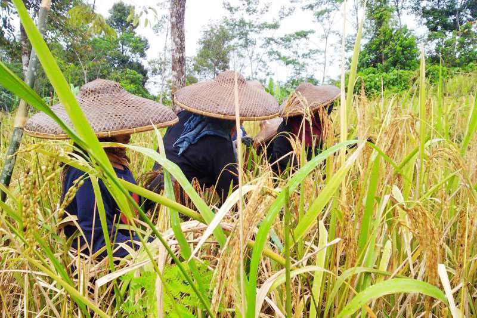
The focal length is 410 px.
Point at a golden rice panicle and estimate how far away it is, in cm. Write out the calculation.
Position in the image: (234, 246)
Opposite edges: (213, 306), (266, 175)
Size in pixels = √((266 − 213)² + (306 − 175)²) = 141 px
Real size ≈ 24.7 cm
Distance = focal length × real size / size in pixels = 410 × 24.7 / 141 = 71.8 cm
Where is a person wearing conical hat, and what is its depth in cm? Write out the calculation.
Position in the image: (107, 127)
Opposite edges: (88, 253), (112, 81)
Size in pixels = √((112 − 88)² + (253 − 81)²) = 174 px
Real size ≈ 61.9 cm
Distance = focal length × real size / size in pixels = 410 × 61.9 / 174 = 145.9 cm
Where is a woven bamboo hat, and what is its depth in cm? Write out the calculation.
Position in the image: (105, 113)
Opposite edges: (28, 119), (169, 108)
Size in pixels = √((169 − 28)² + (119 − 108)²) = 141 px
Real size ≈ 51.2 cm
Distance = focal length × real size / size in pixels = 410 × 51.2 / 141 = 148.9 cm
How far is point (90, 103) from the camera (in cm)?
151.2
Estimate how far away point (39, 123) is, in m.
1.391
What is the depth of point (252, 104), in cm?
203.4
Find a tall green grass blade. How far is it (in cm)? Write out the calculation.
Position in the image: (272, 219)
Opposite edges: (247, 315), (340, 142)
Size in pixels = √((340 − 247)² + (315 − 142)²) = 196 px
Real size ≈ 35.3 cm
Distance = focal length × real size / size in pixels = 410 × 35.3 / 196 = 73.8 cm
